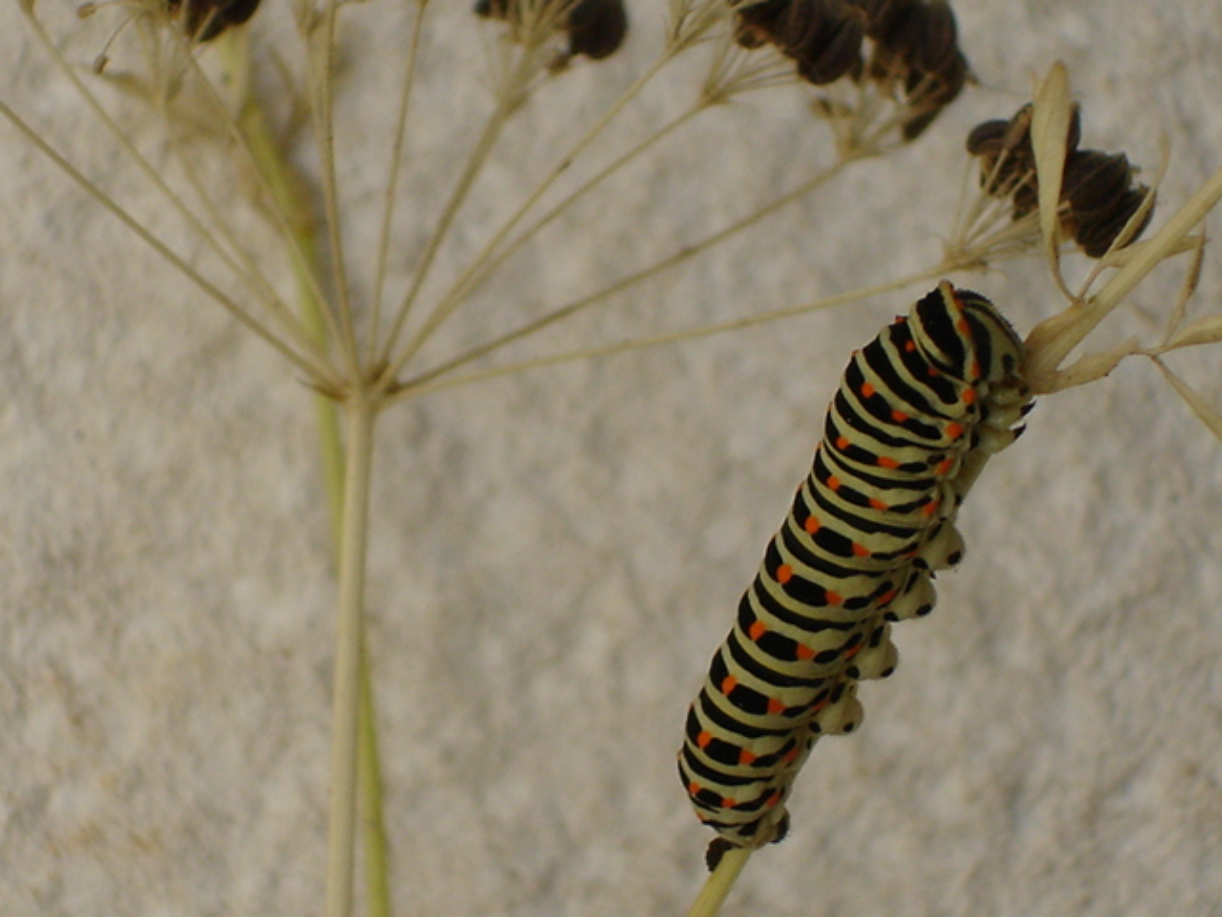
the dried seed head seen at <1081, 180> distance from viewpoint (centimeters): 11.8
